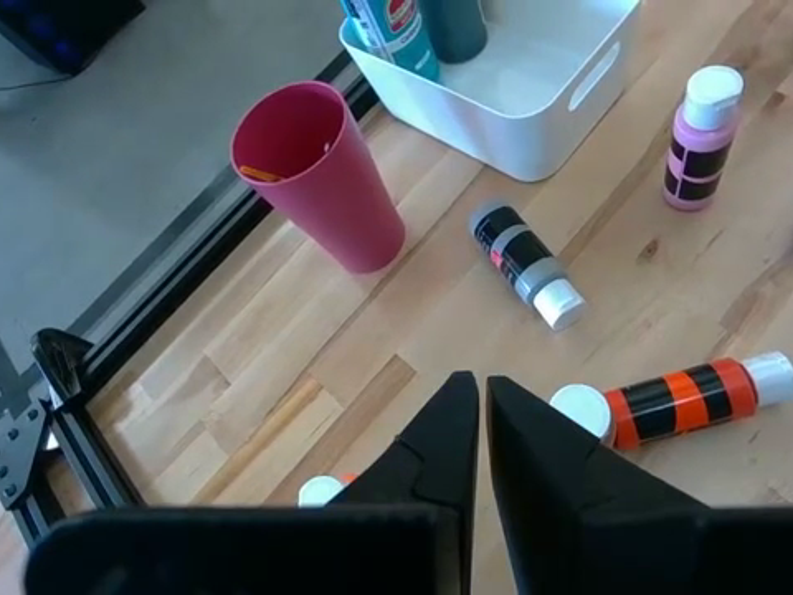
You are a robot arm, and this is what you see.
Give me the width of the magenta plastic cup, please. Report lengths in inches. 2.7 inches
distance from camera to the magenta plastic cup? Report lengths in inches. 12.0 inches
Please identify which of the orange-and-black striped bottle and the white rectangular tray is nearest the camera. The orange-and-black striped bottle
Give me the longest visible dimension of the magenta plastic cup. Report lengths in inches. 5.5 inches
